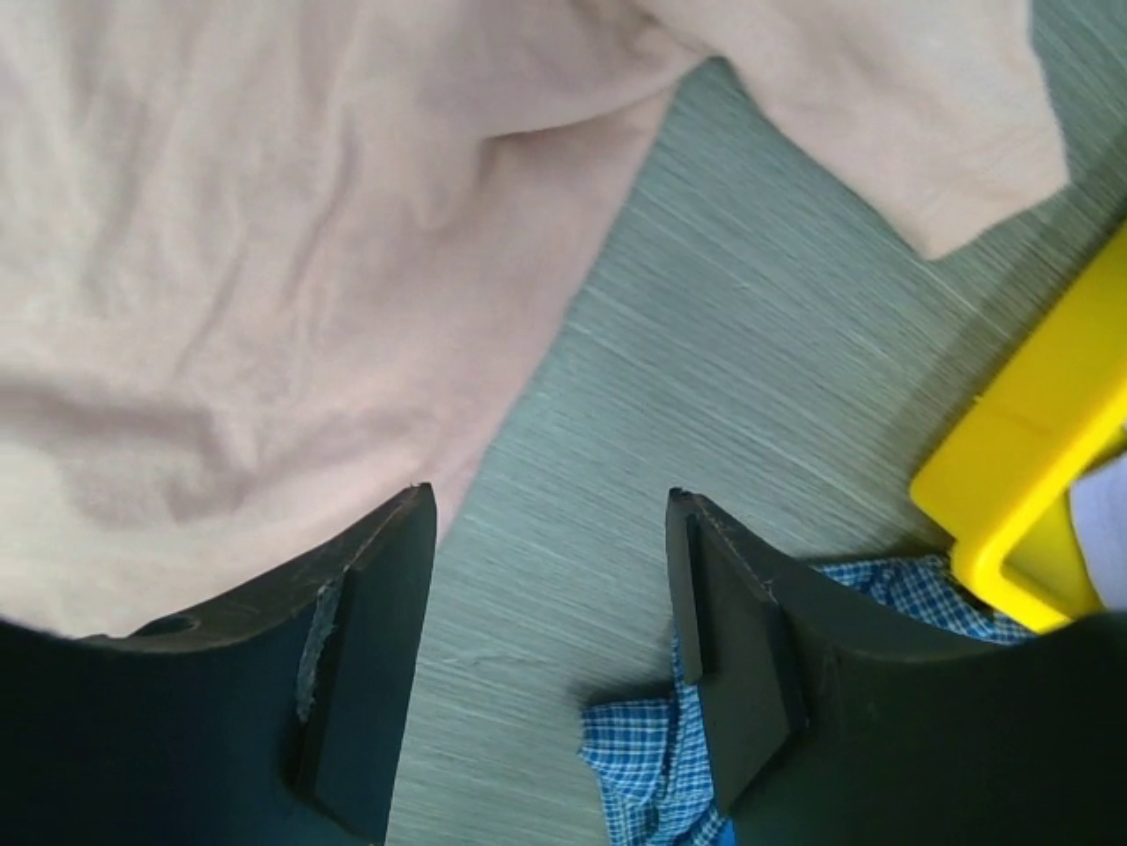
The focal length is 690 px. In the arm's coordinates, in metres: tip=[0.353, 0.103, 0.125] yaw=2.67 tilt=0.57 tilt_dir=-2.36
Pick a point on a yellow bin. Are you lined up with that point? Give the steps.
Yellow bin: at (1050, 415)
Where the gripper would land: (499, 376)
Offset right in the image ≈ 0.198 m
Offset up in the image ≈ -0.012 m
Image right, in the arm's axes = (cos(yaw), sin(yaw)) = (cos(2.67), sin(2.67)) = (-0.891, 0.454)
Image up, in the arm's axes = (-sin(yaw), cos(yaw)) = (-0.454, -0.891)
Move = offset right · image right + offset up · image up = 0.198 · (-0.891, 0.454) + (-0.012) · (-0.454, -0.891) = (-0.171, 0.101) m
Goal = tip + move = (0.353, 0.103) + (-0.171, 0.101) = (0.182, 0.204) m
Distance to move = √((-0.171)² + 0.101²) = 0.199 m
Lined up (within 0.02 m)? 0.199 ≥ 0.02, so no
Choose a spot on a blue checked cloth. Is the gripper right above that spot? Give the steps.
Blue checked cloth: at (643, 748)
Where the gripper would land: (499, 376)
Offset right in the image ≈ 0.057 m
Offset up in the image ≈ -0.164 m
Image right, in the arm's axes = (cos(yaw), sin(yaw)) = (cos(2.67), sin(2.67)) = (-0.891, 0.454)
Image up, in the arm's axes = (-sin(yaw), cos(yaw)) = (-0.454, -0.891)
Move = offset right · image right + offset up · image up = 0.057 · (-0.891, 0.454) + (-0.164) · (-0.454, -0.891) = (0.024, 0.172) m
Goal = tip + move = (0.353, 0.103) + (0.024, 0.172) = (0.377, 0.275) m
Distance to move = √(0.024² + 0.172²) = 0.174 m
Lined up (within 0.02 m)? 0.174 ≥ 0.02, so no
